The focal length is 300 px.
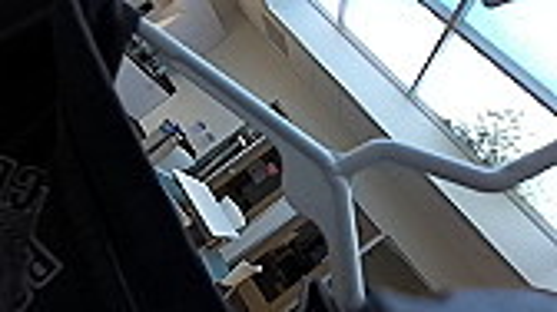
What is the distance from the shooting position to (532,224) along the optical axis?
278.1cm

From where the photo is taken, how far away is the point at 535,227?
2773 mm
